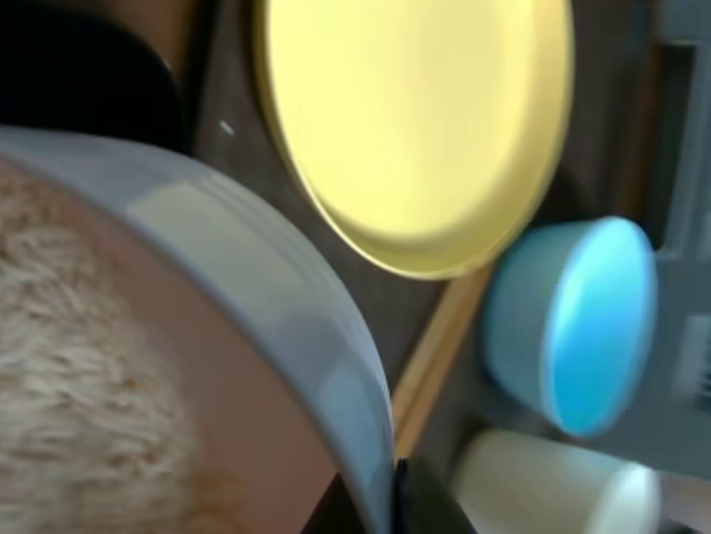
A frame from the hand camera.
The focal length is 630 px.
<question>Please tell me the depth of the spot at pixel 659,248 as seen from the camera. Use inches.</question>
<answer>The spot at pixel 659,248 sits about 17.1 inches away.</answer>
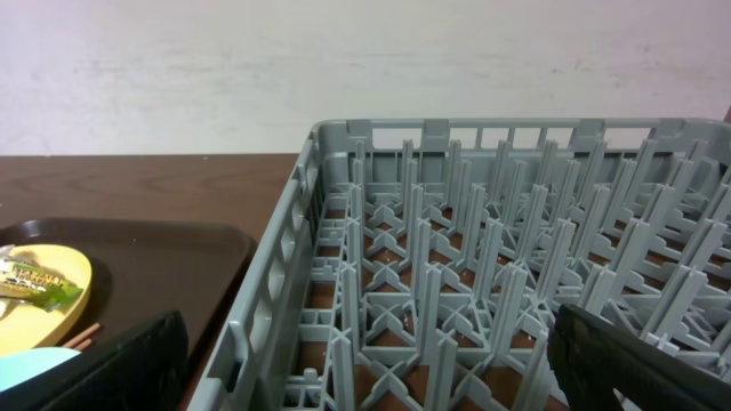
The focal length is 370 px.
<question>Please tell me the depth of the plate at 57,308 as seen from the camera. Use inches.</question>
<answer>The plate at 57,308 sits about 12.1 inches away.</answer>
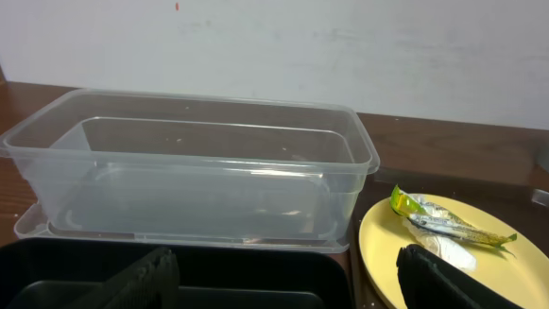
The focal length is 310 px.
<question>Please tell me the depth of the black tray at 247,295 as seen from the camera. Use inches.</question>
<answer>The black tray at 247,295 sits about 10.1 inches away.</answer>
